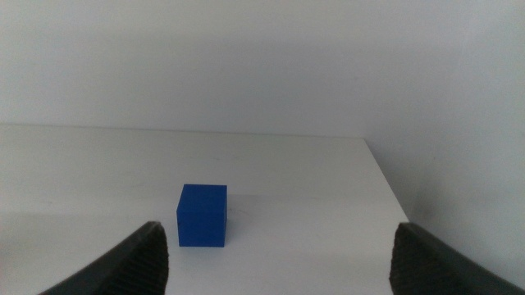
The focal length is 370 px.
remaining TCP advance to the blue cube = 24.7 cm
